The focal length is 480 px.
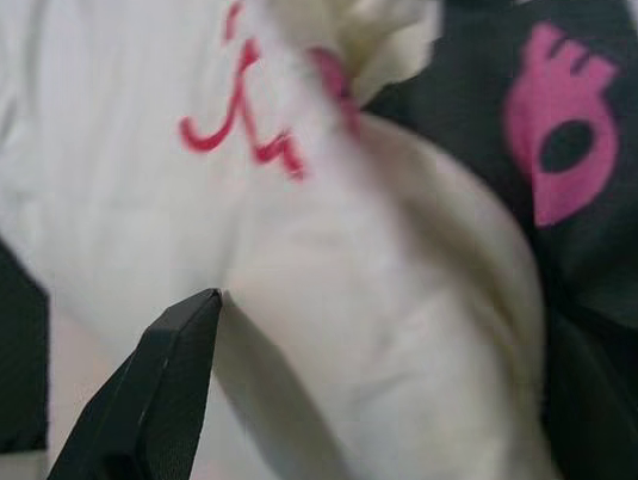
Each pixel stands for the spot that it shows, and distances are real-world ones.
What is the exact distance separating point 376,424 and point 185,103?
0.082 m

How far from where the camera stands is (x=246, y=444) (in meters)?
0.117

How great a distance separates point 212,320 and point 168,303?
0.028 meters

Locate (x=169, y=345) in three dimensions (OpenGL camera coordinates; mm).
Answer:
(-25, -18, -81)

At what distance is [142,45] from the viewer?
123mm

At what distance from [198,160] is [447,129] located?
57mm

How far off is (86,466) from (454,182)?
7.1cm

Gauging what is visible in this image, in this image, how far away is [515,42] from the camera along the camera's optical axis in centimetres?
9.0

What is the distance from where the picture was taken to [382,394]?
7.7cm

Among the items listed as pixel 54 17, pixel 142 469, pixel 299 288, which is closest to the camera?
pixel 142 469

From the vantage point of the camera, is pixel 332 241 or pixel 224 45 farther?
pixel 224 45

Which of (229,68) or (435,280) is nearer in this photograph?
(435,280)

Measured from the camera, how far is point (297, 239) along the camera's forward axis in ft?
0.284

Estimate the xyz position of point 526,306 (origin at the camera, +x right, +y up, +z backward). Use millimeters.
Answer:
(36, -11, -82)

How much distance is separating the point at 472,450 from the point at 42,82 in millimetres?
170

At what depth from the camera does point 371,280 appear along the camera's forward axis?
2.95 inches

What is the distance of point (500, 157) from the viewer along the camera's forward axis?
0.293 feet

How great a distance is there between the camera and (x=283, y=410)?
10.2cm

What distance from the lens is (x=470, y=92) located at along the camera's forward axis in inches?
3.62

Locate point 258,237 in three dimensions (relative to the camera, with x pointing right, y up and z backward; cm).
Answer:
(-1.2, 0.1, -9.7)

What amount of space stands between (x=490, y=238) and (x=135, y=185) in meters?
0.092

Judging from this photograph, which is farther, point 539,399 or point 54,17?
point 54,17

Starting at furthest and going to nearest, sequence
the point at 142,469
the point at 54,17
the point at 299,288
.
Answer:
the point at 54,17 → the point at 299,288 → the point at 142,469
